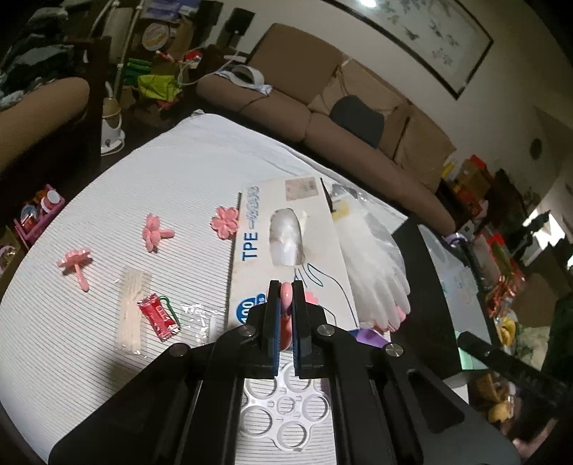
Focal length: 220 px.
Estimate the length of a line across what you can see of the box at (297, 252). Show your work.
Physical size ≈ 13.2 cm
Edge pixels: (233, 251), (341, 253)
Apparent size = √((341 − 233)² + (253 − 251)²) = 108 px
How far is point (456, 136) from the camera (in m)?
1.487
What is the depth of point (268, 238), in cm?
28.1
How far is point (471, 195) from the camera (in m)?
1.600
